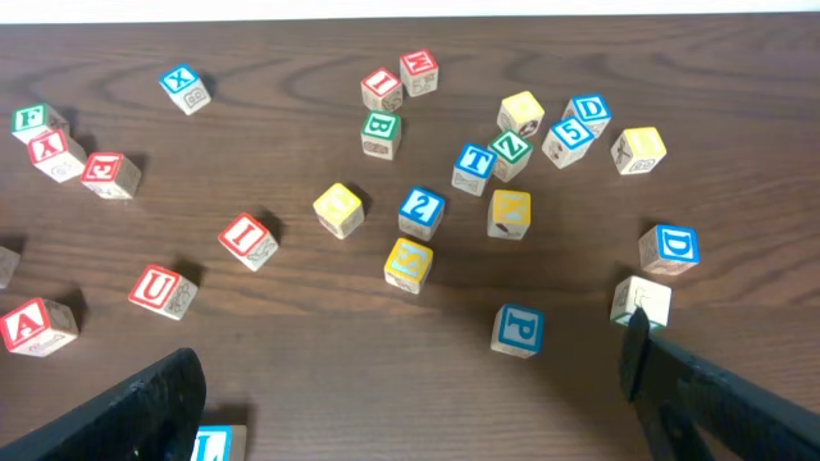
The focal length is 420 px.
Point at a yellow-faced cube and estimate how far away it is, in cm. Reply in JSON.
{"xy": [638, 149], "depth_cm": 36.9}
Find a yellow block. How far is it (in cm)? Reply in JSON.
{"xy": [337, 204], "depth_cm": 34.3}
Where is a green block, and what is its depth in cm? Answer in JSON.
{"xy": [382, 122], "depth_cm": 38.1}
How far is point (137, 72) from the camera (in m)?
0.452
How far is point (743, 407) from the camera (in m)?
0.062
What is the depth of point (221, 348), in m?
0.322
